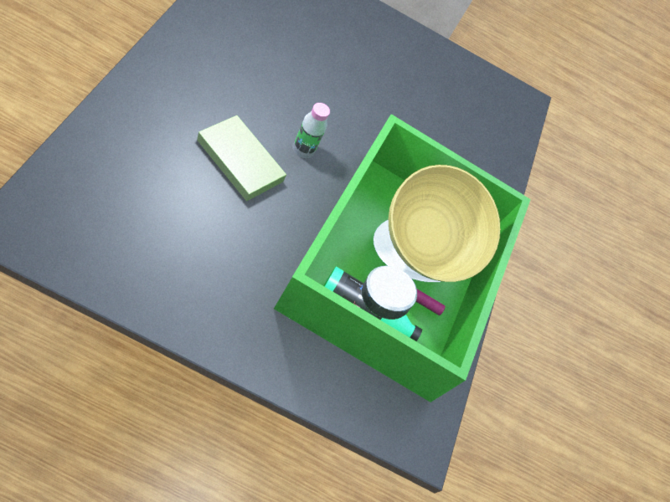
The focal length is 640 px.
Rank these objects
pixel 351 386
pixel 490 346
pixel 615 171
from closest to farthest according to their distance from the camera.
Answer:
pixel 351 386
pixel 490 346
pixel 615 171

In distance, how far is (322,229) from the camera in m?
1.004

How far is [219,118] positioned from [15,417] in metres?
0.830

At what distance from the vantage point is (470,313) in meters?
1.079

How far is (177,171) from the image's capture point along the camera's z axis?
43.81 inches

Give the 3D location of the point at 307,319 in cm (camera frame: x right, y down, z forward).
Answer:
(-4.3, 10.9, 102.4)

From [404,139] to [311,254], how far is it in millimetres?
339

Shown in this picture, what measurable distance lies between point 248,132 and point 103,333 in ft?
2.359

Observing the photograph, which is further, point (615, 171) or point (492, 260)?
point (615, 171)

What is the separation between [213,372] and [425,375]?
324 millimetres

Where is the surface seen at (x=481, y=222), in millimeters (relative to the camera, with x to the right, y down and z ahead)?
(260, -50, 1137)

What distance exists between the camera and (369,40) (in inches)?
56.32

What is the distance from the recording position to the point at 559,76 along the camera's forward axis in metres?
2.670

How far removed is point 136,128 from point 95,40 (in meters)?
1.057

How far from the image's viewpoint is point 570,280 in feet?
7.063

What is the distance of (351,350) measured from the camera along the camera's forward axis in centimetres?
104.1

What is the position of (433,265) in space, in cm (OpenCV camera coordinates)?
(17.3, 2.6, 112.9)

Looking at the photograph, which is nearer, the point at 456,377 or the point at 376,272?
the point at 456,377

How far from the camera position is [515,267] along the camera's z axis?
2104mm

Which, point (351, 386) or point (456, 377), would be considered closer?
point (456, 377)

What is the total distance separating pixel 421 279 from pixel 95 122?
621 mm

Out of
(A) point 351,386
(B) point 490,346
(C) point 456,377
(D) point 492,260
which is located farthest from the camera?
(B) point 490,346

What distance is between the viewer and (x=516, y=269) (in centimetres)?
210.0
